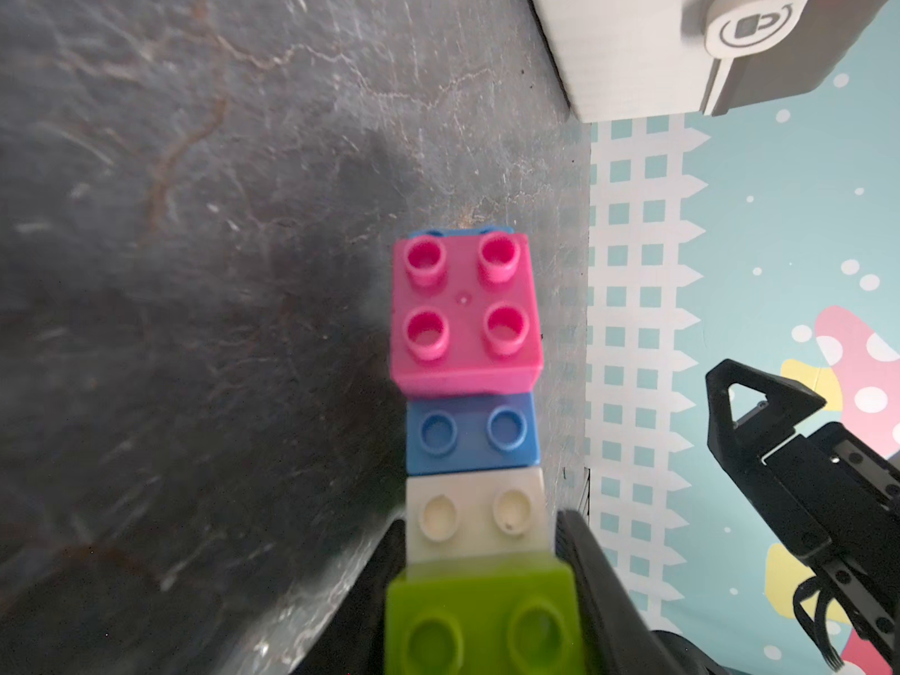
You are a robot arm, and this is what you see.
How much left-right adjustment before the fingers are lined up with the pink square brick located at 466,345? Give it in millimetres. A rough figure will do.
Left by 3mm.
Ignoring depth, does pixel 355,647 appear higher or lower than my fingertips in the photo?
Lower.
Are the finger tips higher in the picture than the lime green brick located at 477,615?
Yes.
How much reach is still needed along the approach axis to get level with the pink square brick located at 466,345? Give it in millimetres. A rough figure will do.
10mm.
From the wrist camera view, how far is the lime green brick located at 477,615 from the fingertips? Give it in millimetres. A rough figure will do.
30mm.
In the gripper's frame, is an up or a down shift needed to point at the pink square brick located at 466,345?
Up.
